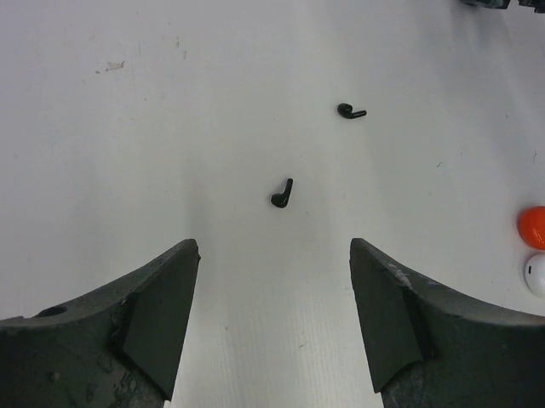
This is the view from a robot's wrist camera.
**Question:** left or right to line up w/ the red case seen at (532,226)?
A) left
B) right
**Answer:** B

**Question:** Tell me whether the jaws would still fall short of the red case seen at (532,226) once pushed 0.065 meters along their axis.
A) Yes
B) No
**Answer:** A

